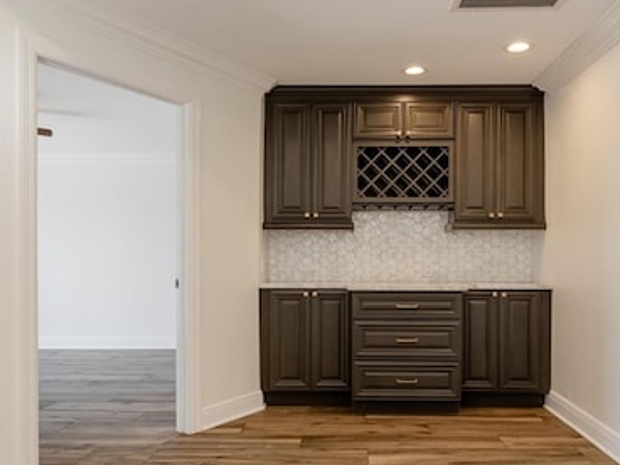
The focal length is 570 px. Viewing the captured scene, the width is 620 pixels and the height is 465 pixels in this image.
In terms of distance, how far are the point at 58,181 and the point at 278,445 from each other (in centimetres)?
546

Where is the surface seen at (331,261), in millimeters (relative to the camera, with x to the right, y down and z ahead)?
(183, 248, 4701)

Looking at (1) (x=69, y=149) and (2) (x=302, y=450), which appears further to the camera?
(1) (x=69, y=149)

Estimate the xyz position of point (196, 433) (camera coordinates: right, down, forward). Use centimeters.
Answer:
(-71, 128, 362)

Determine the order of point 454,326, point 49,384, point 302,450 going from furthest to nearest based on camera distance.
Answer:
point 49,384, point 454,326, point 302,450

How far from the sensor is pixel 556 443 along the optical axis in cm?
325

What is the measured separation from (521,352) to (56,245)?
5.94m

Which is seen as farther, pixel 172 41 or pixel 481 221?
pixel 481 221

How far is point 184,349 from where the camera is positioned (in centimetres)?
369

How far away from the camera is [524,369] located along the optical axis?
4.10 meters

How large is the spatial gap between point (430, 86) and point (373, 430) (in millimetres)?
2568

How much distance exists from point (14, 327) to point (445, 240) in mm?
3162

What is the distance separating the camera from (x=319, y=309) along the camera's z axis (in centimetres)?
423

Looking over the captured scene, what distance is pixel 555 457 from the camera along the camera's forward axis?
302cm

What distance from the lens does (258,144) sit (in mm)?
4362

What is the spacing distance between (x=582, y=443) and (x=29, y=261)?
3156mm

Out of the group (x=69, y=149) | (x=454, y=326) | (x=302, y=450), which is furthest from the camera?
(x=69, y=149)

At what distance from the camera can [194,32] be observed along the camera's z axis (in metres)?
3.47

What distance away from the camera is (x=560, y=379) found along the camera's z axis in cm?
388

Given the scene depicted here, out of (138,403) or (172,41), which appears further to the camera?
(138,403)

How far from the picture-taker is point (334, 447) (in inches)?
130

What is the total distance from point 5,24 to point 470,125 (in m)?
3.08

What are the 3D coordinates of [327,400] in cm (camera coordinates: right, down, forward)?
(14, 129, 433)
